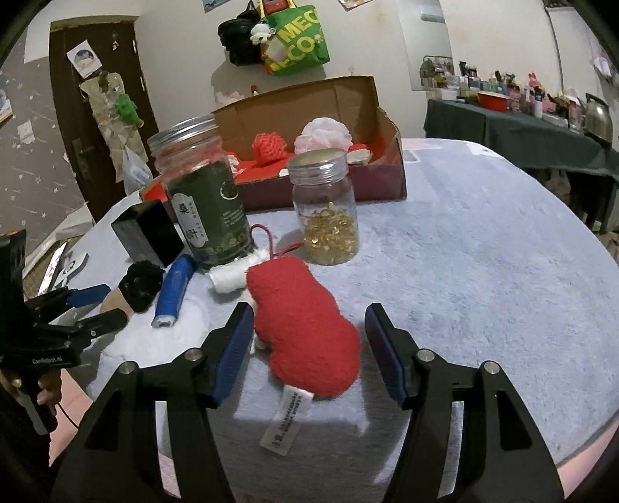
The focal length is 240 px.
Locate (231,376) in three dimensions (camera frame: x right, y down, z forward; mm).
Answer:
(-29, 49, 78)

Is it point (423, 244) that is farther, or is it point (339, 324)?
point (423, 244)

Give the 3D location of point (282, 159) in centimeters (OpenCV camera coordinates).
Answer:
(-4.6, -16.5, 43.2)

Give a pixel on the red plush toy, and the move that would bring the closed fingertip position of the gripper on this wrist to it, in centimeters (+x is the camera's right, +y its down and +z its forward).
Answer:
(306,321), offset (-0.2, -0.3, -2.4)

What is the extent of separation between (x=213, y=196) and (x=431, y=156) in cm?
33.1

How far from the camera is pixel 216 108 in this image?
4.220 ft

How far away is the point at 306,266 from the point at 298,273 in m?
0.011

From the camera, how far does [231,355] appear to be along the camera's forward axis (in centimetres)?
8.2

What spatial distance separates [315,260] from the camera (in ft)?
0.590

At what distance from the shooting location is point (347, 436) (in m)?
0.080

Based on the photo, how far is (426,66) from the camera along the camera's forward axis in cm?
93.5

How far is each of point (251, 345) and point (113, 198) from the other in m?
1.517

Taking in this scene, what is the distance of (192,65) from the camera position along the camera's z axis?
1.098 m

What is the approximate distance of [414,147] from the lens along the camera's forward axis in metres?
0.376

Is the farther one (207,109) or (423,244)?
(207,109)

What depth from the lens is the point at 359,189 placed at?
23.0cm

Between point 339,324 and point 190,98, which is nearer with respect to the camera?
point 339,324

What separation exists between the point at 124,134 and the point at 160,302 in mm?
1568
